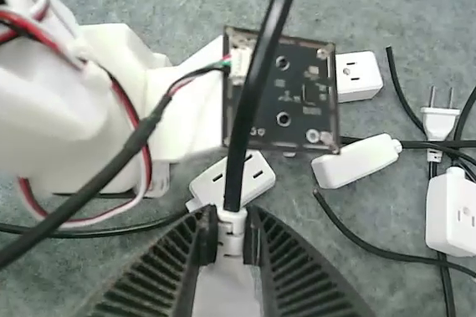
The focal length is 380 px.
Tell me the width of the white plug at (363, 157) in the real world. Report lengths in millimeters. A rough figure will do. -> 21 millimetres
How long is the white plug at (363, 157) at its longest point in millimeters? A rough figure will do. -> 59 millimetres
